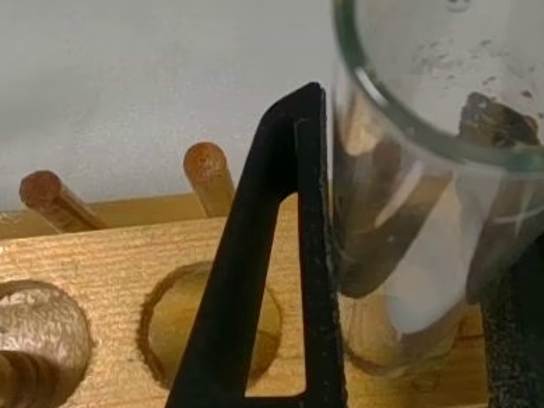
Compute the depth of point (x=234, y=372) in camera coordinates. (in cm)
approx. 9cm
What's the difference between how far point (x=41, y=78) is and how far point (x=197, y=187) is from the camera, in cm?
approx. 9cm
Would you say point (x=227, y=108) sits under 10cm away from the camera? Reply YES or NO.
NO
Which one's further back, point (x=148, y=197) or point (x=153, y=363)?
point (x=148, y=197)
Looking at this photo, what's the depth of point (x=140, y=281), in cm?
approx. 15cm
How far is point (x=41, y=78) from point (x=153, y=363), in cm?
approx. 14cm
How far is point (x=148, y=197) from point (x=197, y=187), in cm?
approx. 7cm
